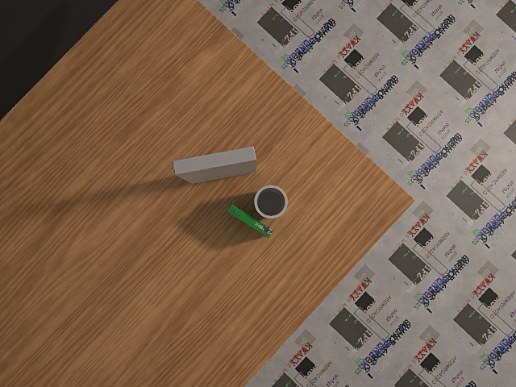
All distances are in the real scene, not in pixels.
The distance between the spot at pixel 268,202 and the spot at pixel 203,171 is 171 mm.
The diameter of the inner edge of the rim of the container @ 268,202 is 45 mm.
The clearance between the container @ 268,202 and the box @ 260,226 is 10 mm.
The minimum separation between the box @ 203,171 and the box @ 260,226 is 49 mm.
